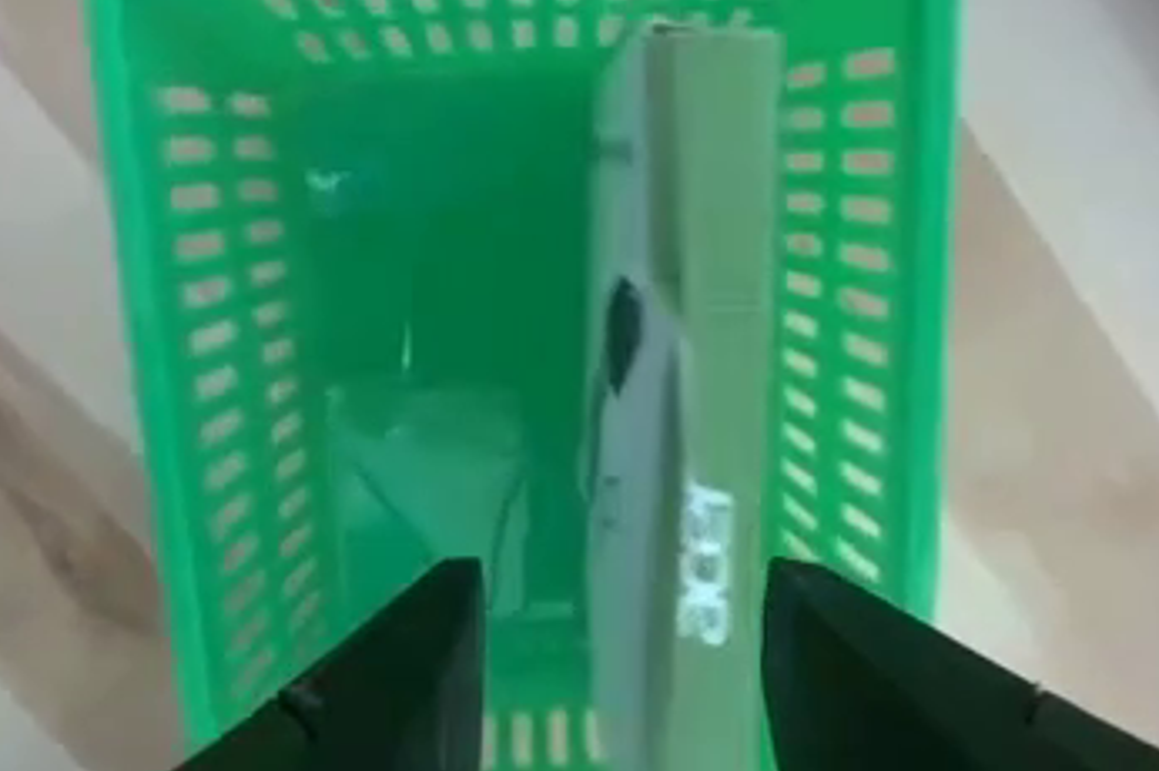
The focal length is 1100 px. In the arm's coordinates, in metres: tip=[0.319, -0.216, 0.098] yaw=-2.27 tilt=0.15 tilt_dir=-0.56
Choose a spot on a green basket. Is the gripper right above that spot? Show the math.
Green basket: pixel (350, 65)
Spot straight below the gripper: (629, 547)
Gap right in the picture ≈ -0.045 m
Gap up in the picture ≈ 0.063 m
Picture right, in the arm's axes = (cos(yaw), sin(yaw)) = (cos(-2.27), sin(-2.27)) = (-0.644, -0.765)
Picture up, in the arm's axes = (-sin(yaw), cos(yaw)) = (0.765, -0.644)
Move = gap right × picture right + gap up × picture up = -0.045 × (-0.644, -0.765) + 0.063 × (0.765, -0.644) = (0.077, -0.006) m
New position = tip + move = (0.319, -0.216) + (0.077, -0.006) = (0.396, -0.222) m
Distance to move = √(0.077² + (-0.006)²) = 0.077 m
Lined up (within 0.02 m)? 0.077 ≥ 0.02, so no
